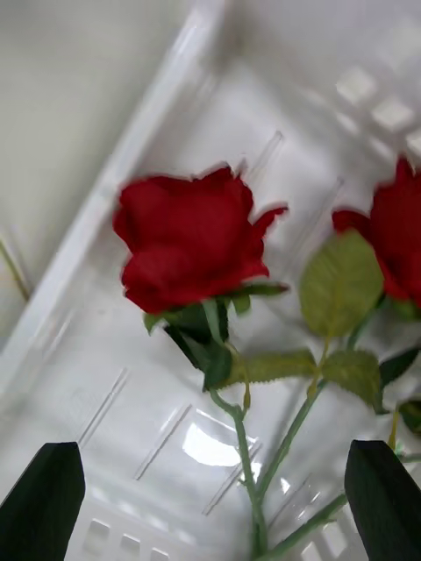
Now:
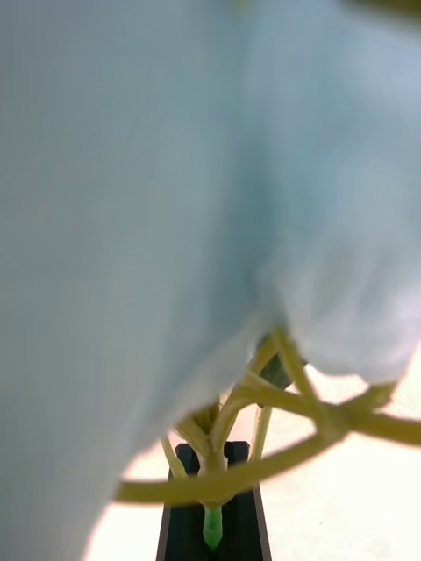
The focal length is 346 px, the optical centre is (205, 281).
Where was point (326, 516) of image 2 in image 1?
out of view
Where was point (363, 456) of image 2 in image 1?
out of view
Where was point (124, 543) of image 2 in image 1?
out of view
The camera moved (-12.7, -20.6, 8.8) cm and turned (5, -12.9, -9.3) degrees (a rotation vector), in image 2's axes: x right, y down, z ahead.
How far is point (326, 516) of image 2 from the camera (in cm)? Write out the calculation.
Same point in image 1: out of view, so can't triangulate
Depth ~ 14.9 cm
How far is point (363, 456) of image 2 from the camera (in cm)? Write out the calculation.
Same point in image 1: out of view, so can't triangulate
Depth ~ 14.2 cm
